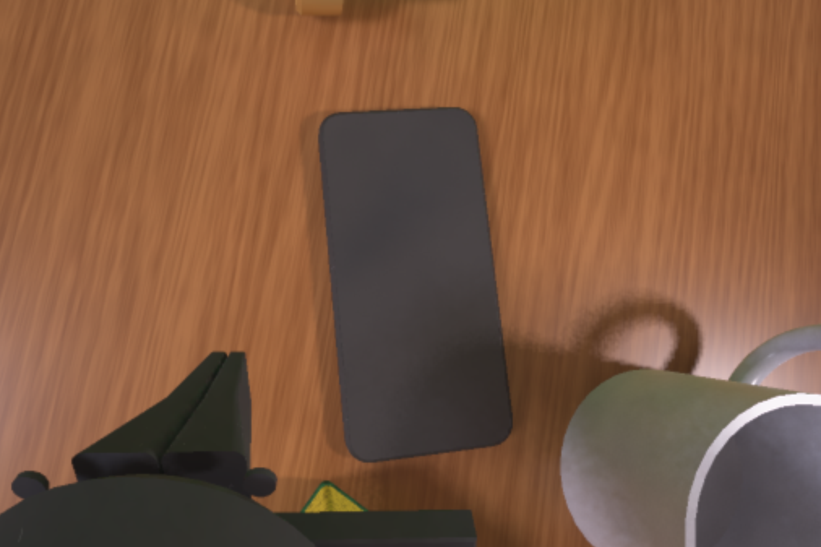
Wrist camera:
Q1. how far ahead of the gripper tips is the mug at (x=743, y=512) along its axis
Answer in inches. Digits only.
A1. 1.8

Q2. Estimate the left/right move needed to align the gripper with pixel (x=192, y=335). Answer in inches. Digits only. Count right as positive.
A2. -1.4

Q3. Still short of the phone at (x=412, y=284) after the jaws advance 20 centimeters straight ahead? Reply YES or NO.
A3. NO

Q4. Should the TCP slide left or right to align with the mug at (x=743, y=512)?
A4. right

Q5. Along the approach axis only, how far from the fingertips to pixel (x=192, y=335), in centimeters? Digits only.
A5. 7.2

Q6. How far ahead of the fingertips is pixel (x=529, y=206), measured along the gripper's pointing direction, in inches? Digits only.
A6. 4.5

